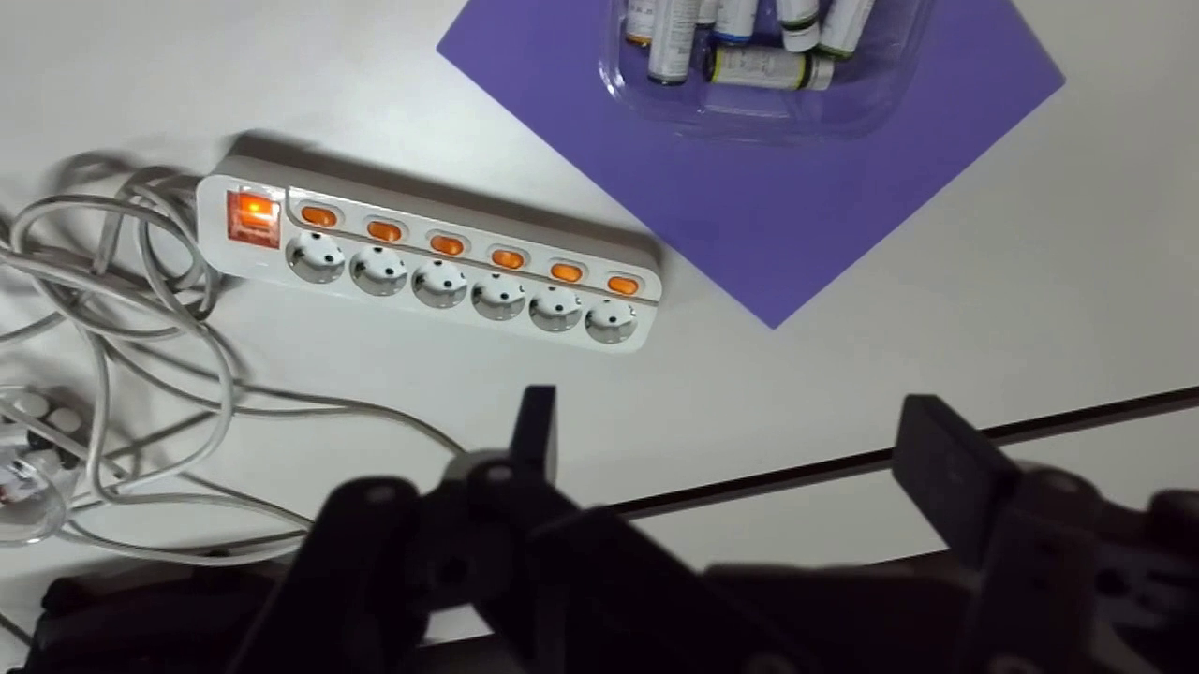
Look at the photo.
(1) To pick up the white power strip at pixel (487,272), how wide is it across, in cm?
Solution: About 8.2 cm.
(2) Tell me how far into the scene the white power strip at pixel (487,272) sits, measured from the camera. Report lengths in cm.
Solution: Its depth is about 48.1 cm.
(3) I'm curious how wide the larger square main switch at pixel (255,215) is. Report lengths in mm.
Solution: The larger square main switch at pixel (255,215): about 33 mm.
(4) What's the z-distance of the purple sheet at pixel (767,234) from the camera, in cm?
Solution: That's 51.4 cm.
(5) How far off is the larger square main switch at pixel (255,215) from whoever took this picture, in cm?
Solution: Estimated at 44.8 cm.
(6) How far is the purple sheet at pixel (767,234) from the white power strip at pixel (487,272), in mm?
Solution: Just about 209 mm.
